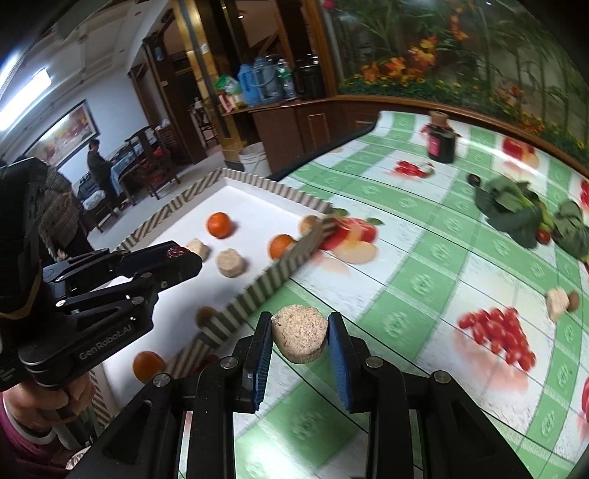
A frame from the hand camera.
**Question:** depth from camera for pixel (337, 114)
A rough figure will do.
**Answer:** 114 cm from the camera.

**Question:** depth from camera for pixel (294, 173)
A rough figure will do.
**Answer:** 37 cm from the camera.

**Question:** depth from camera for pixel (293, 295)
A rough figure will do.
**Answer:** 21 cm from the camera.

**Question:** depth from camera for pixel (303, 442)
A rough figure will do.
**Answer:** 12 cm from the camera.

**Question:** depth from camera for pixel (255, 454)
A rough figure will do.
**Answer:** 12 cm from the camera.

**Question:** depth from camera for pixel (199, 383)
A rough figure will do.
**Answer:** 6 cm from the camera.

